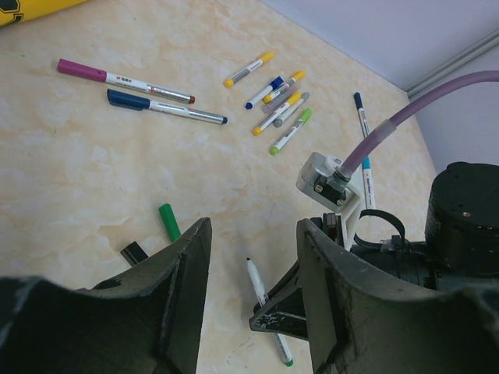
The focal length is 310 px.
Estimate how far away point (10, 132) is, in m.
0.244
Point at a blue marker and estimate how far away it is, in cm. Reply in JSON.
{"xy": [277, 81], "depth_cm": 48.1}
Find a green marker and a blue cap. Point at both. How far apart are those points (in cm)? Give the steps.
Green marker: pixel (307, 113), depth ≈ 50.3 cm
Blue cap: pixel (120, 99), depth ≈ 30.4 cm
Offset in the image plane ≈ 22.6 cm
Depth offset = 50.3 − 30.4 = 19.9 cm
Straight-line distance = √(offset in the image plane² + depth offset²) = √(22.6² + 19.9²) = 30.1 cm
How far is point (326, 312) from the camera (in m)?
0.088
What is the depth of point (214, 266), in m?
0.309
